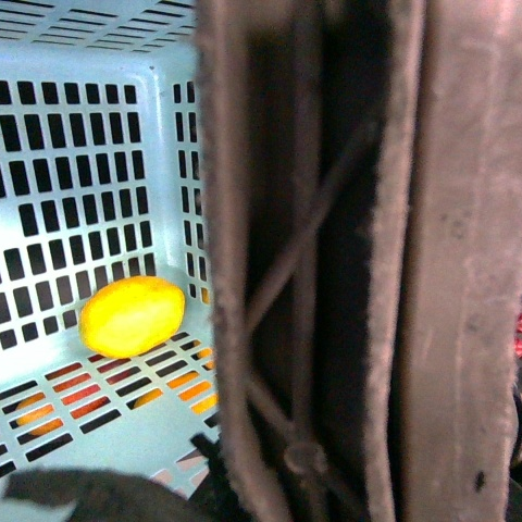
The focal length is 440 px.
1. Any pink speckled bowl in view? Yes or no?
no
